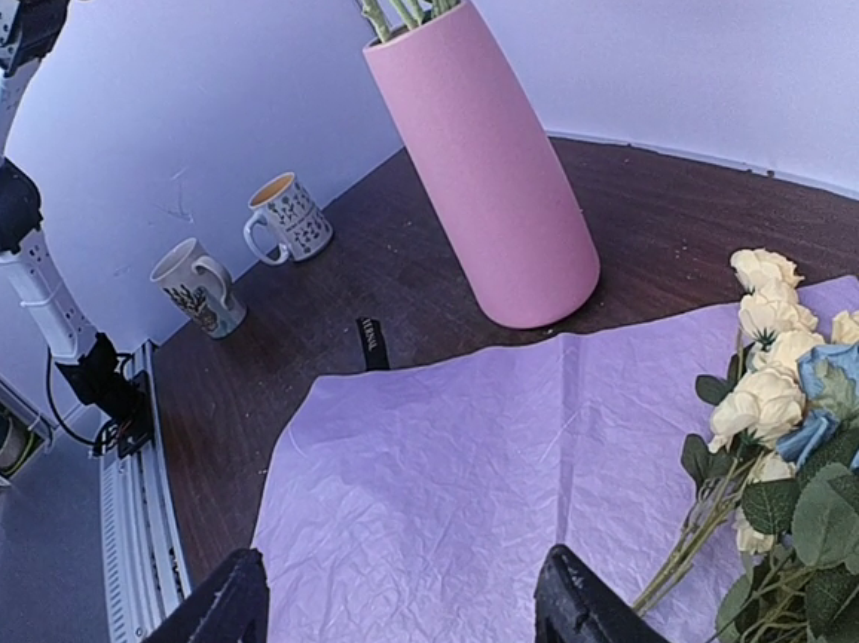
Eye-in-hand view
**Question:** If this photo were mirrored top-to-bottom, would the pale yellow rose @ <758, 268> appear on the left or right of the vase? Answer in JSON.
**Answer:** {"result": "right"}

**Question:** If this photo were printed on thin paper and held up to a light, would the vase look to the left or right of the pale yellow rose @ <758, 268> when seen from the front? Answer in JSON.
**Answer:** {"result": "left"}

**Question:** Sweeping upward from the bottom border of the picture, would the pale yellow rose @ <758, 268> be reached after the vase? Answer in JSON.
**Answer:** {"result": "no"}

